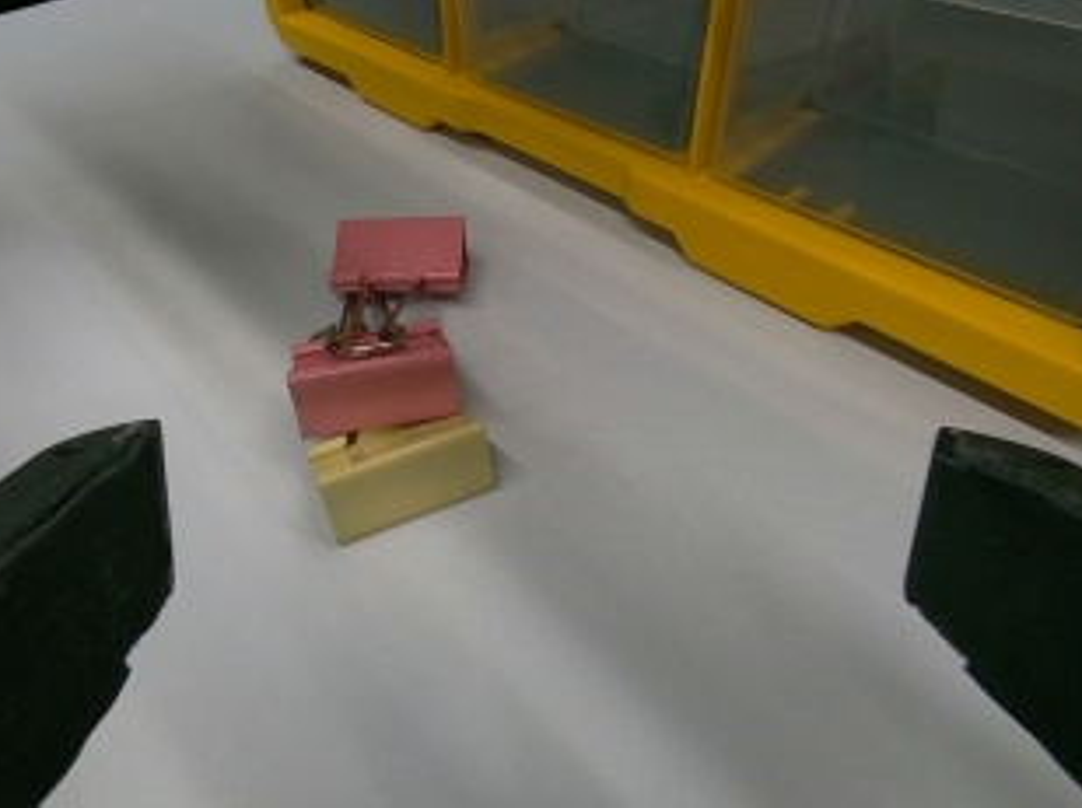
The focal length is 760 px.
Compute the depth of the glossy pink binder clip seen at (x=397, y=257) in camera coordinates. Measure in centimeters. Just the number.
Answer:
24.0
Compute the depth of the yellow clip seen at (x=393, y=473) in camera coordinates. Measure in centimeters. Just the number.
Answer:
18.0
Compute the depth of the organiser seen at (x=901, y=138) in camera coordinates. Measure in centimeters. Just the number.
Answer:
19.2
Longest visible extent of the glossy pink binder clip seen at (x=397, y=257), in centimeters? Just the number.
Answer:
4.2
